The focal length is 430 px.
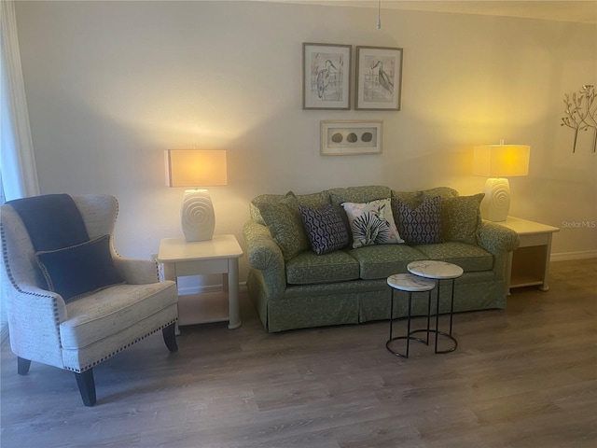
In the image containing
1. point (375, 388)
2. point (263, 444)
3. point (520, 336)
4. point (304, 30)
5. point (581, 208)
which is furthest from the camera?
point (581, 208)

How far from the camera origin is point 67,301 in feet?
8.00

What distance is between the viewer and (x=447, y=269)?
8.88ft

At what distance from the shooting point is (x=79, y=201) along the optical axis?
280cm

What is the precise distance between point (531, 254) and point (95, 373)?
3.67 meters

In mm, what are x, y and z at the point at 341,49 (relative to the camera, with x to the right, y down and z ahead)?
(374, -1499, 3707)

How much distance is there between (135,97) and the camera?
11.1 ft

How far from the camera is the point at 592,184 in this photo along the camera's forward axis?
4.66m

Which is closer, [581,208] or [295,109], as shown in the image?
[295,109]

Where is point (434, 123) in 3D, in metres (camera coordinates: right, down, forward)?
(1.28, -0.95, 4.06)

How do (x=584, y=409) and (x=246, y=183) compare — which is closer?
(x=584, y=409)

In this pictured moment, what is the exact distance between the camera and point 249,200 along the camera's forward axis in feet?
12.3

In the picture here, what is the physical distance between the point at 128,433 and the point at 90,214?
1411 millimetres

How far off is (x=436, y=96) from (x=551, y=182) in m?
1.65

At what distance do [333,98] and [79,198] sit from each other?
2.19 m

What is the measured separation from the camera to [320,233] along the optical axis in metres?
3.18

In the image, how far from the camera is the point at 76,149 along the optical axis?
336 cm

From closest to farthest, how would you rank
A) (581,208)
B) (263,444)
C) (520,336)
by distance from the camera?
(263,444) → (520,336) → (581,208)

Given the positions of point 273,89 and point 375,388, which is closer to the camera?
point 375,388

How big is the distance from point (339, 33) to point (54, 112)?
7.79 ft

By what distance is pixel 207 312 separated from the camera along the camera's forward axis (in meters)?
3.20

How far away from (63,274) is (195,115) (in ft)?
5.47

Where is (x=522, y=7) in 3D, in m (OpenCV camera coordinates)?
(1.96, -1.90, 3.77)
